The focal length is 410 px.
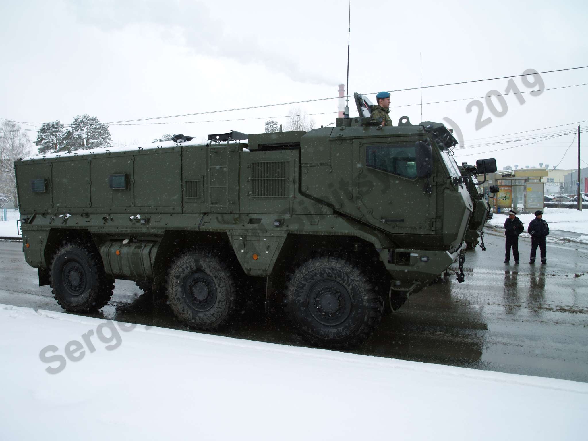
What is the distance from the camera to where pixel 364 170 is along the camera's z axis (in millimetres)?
5066

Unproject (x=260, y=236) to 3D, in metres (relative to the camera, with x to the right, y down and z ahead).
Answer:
(-0.44, 0.21, 5.41)

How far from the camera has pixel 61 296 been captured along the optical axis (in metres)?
7.08

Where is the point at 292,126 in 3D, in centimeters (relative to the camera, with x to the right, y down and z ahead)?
(-17, -847, 3697)

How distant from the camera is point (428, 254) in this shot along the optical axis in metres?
4.81

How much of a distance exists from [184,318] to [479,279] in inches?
281

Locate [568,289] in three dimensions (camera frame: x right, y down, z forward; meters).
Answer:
(5.75, 1.44, 8.59)

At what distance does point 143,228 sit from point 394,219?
3726 mm

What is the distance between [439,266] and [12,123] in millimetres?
56226

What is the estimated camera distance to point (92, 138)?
36469 mm

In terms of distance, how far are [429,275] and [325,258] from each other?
49.4 inches

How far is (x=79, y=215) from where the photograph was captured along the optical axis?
22.6 ft

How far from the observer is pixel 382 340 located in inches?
219

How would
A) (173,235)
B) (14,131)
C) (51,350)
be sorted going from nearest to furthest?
(51,350) < (173,235) < (14,131)

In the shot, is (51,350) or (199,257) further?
(199,257)

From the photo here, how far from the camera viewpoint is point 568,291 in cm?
841

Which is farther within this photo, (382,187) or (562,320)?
(562,320)

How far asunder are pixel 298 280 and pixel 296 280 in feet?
0.08

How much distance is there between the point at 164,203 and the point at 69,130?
3564cm

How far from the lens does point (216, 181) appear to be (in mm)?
5789

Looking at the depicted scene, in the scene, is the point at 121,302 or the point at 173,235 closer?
the point at 173,235

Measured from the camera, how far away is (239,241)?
18.1 ft

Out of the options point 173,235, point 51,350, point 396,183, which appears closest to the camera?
point 51,350
